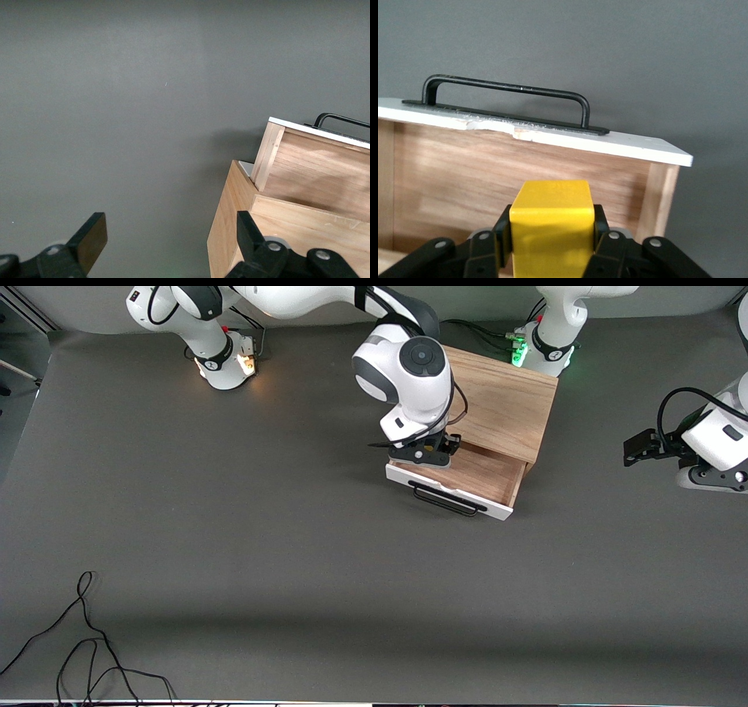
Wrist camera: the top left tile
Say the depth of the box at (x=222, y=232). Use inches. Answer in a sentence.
The camera sees the box at (x=222, y=232) at a depth of 20.2 inches.
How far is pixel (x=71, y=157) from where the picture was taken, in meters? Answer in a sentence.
The estimated depth of pixel (x=71, y=157) from the camera is 0.587 meters.
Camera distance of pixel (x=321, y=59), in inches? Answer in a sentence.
From the viewpoint of this photo, pixel (x=321, y=59) is 20.7 inches away.
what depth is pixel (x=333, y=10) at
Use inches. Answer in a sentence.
From the lens, pixel (x=333, y=10) is about 19.7 inches away.
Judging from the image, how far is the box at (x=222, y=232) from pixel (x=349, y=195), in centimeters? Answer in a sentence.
The Euclidean distance from the box at (x=222, y=232) to pixel (x=349, y=195) measures 28.0 centimeters.
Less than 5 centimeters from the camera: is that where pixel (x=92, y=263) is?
no
